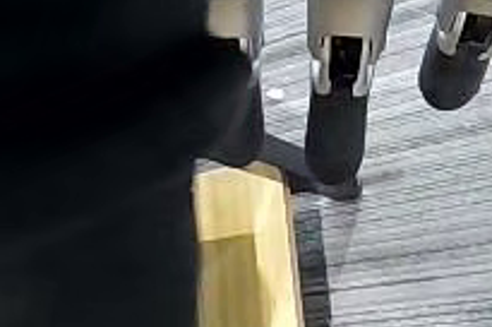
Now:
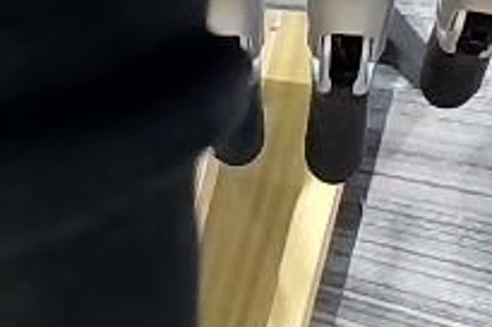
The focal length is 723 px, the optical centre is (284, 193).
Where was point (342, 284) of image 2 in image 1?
out of view
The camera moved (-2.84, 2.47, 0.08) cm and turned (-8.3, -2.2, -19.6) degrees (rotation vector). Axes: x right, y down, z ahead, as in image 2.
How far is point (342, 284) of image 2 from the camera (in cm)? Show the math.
Same point in image 1: out of view, so can't triangulate
Depth by eye ≈ 63.6 cm
